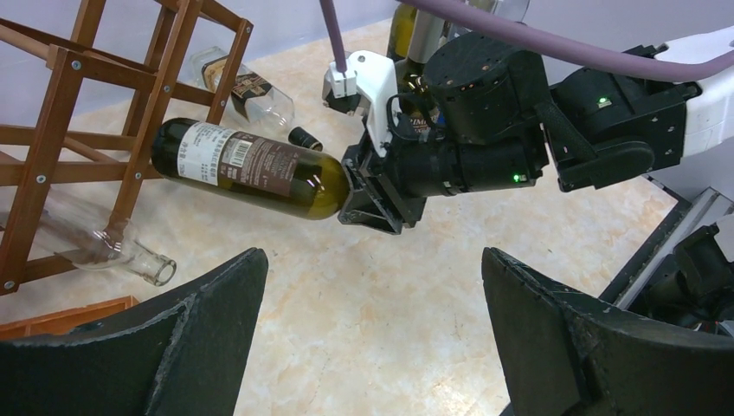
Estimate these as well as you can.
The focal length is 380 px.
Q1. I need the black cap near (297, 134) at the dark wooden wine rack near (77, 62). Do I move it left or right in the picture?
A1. left

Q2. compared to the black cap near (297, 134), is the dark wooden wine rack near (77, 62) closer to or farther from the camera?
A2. closer

